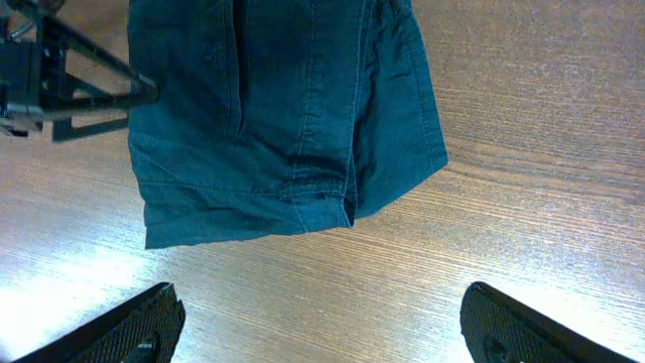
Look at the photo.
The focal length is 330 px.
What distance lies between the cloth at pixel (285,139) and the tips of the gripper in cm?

18.1

